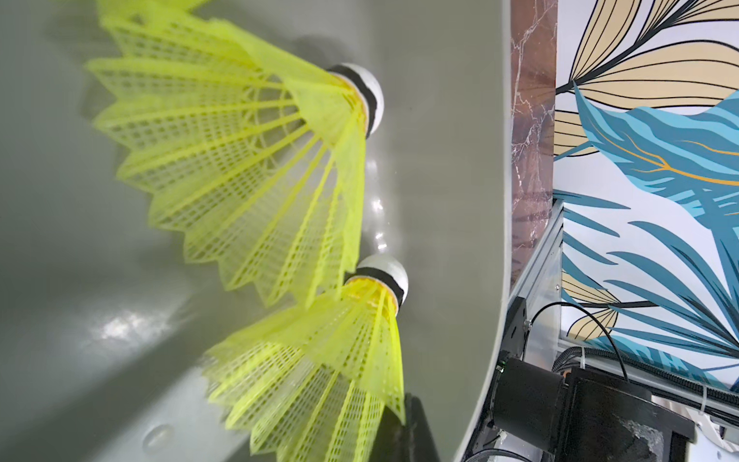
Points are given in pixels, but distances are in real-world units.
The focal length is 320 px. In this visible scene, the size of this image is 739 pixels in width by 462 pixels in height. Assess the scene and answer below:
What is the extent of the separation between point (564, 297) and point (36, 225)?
683 mm

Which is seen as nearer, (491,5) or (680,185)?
(491,5)

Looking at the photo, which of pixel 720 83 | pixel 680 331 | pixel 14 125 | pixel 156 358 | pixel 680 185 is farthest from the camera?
pixel 680 331

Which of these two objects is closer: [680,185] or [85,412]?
[85,412]

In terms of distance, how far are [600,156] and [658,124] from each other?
74 millimetres

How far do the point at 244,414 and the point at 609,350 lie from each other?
673 millimetres

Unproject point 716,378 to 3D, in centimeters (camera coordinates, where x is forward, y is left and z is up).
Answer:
(46.3, -54.9, -21.8)

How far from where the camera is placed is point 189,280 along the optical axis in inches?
4.05

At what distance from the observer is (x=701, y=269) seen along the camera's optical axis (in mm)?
412

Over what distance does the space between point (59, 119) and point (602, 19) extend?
0.51m

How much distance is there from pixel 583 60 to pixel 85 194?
512mm

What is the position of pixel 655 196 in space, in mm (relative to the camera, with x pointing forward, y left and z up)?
(411, -396, 45)

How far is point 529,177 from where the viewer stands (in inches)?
13.84

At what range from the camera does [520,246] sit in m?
0.36

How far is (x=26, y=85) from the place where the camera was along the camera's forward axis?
0.241 feet

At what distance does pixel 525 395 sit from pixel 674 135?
14.22 inches

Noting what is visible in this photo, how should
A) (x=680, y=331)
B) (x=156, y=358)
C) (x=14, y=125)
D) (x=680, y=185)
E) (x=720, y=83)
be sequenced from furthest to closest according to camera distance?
(x=680, y=331) → (x=680, y=185) → (x=720, y=83) → (x=156, y=358) → (x=14, y=125)

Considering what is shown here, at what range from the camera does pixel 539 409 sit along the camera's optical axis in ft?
0.87

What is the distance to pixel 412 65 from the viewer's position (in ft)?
0.42

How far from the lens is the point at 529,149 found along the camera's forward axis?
33.8cm

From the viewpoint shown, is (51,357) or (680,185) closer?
(51,357)

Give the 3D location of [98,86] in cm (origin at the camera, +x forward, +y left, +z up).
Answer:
(8.1, 6.2, 3.1)

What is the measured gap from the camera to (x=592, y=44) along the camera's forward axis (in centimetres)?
38.5
